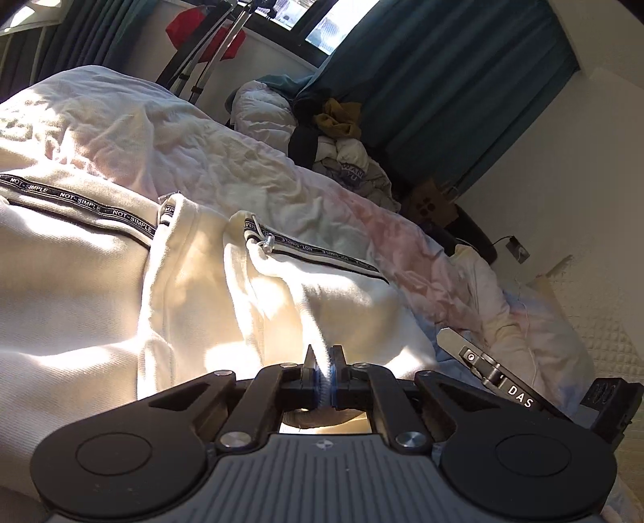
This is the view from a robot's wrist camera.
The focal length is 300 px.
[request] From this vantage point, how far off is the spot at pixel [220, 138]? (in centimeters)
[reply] about 47 centimeters
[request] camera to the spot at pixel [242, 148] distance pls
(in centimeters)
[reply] about 50 centimeters
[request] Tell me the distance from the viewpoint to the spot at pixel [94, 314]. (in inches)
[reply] about 6 inches
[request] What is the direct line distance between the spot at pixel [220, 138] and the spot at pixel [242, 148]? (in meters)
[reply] about 0.05 meters
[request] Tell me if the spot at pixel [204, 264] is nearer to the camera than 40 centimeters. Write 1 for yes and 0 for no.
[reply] 1
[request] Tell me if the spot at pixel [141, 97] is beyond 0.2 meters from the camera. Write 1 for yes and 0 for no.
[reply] 1
